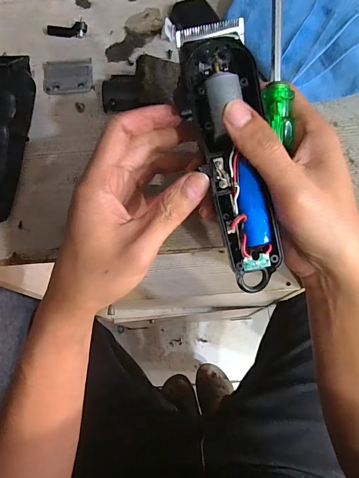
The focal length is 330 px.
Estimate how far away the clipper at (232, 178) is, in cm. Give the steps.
Edge pixels: (207, 24), (246, 292)
Actual span ≈ 18.4 cm
Span in pixels = √((246 - 207)² + (292 - 24)²) = 271 px
Distance = focal length · actual span / span in pixels = 330 · 18.4 / 271 = 22.4 cm
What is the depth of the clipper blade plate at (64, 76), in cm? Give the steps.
Edge pixels: (43, 76), (93, 76)
Actual span ≈ 4.9 cm
Span in pixels = 93 - 43 = 50 px
Distance = focal length · actual span / span in pixels = 330 · 4.9 / 50 = 32.3 cm
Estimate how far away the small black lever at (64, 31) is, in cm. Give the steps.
Edge pixels: (46, 29), (87, 29)
Actual span ≈ 4.3 cm
Span in pixels = 87 - 46 = 41 px
Distance = focal length · actual span / span in pixels = 330 · 4.3 / 41 = 34.6 cm
